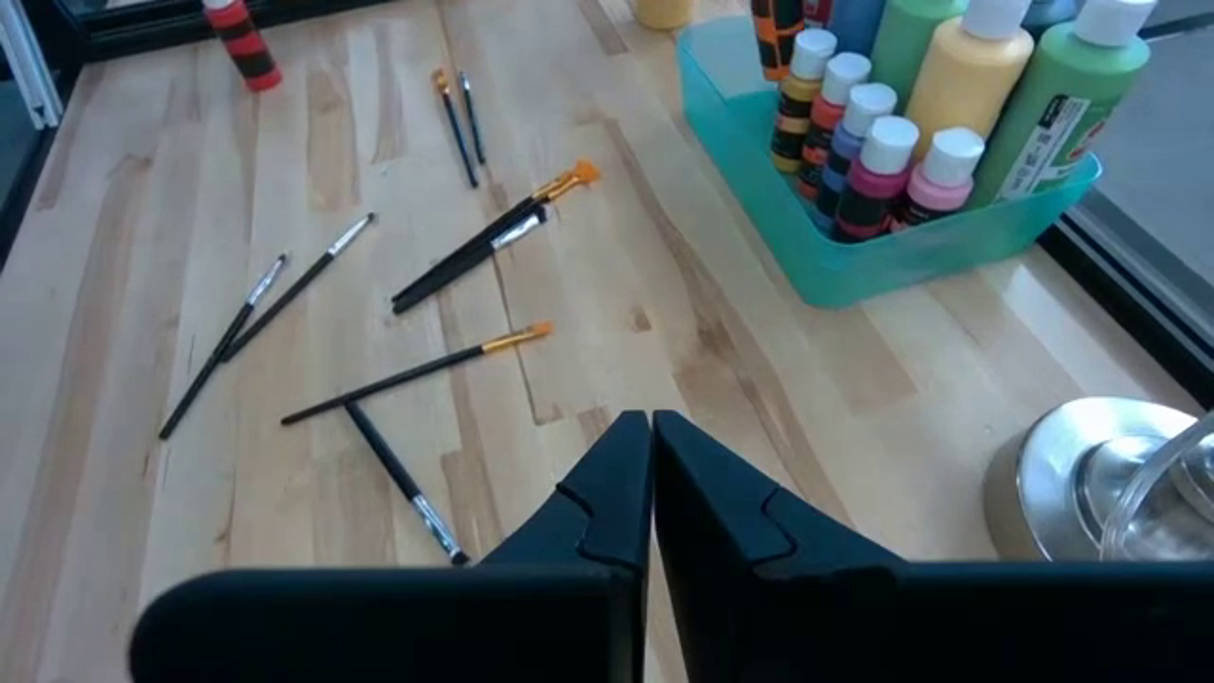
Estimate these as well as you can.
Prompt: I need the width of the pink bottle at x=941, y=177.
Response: Approximately 1.3 inches.

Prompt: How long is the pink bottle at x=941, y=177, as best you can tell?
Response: Somewhere around 2.1 inches.

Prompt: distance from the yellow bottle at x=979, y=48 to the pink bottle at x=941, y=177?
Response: Around 2.6 inches.

